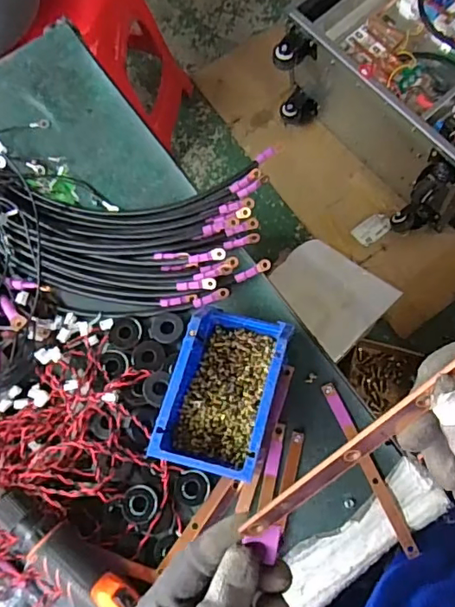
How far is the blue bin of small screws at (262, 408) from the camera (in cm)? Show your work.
Opposite edges: (241, 315), (199, 471)
Actual size ~ 16.2 cm
Size in the image = sqrt((241 - 199)**2 + (471 - 315)**2) = 162 px
Focal length ~ 520 px
Depth = focal length * actual size / size in the image = 520 * 16.2 / 162 = 52.0 cm
